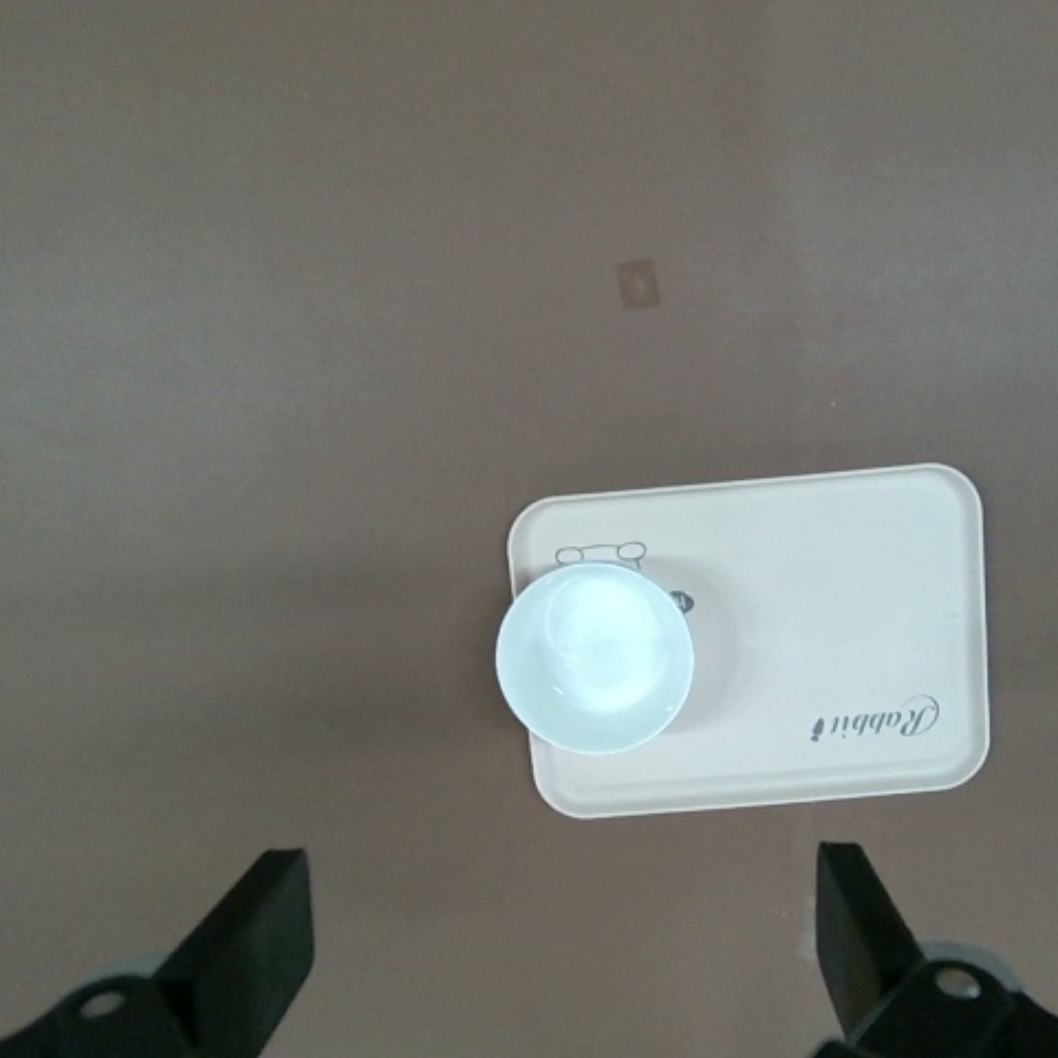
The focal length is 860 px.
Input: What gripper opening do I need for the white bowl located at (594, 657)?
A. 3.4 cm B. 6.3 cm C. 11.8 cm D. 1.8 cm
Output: C.
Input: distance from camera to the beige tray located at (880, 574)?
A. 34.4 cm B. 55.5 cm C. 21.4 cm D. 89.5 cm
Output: B.
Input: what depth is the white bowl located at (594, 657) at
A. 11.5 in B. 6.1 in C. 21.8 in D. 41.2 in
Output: C.
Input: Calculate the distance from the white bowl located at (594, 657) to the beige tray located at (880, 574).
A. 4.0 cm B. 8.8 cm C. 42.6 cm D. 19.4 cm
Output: D.
